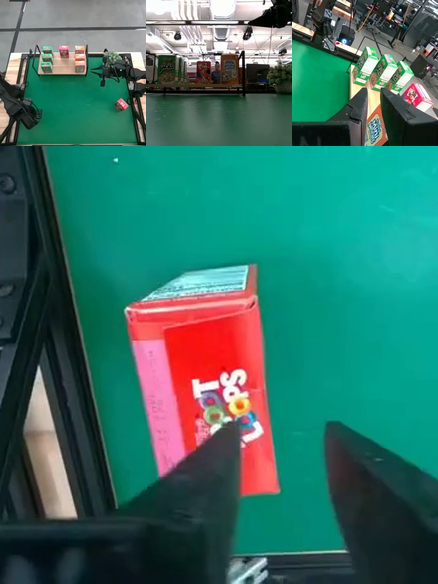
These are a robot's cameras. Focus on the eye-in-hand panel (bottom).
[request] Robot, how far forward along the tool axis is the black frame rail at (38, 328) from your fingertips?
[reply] 9 centimetres
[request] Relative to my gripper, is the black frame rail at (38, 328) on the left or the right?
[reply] Left
